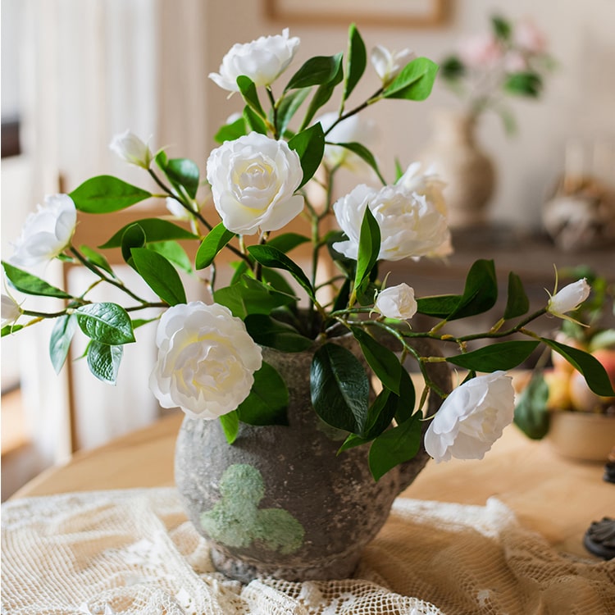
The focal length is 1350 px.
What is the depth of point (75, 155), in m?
2.002
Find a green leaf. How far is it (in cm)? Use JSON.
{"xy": [152, 232], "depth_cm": 95.7}
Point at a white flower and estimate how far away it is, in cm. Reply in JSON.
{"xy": [203, 360], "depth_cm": 81.8}
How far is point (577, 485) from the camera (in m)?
1.205
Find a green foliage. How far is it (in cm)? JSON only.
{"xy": [107, 195], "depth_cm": 95.2}
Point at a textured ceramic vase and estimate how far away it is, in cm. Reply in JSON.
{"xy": [286, 488], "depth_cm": 93.1}
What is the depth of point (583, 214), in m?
2.314
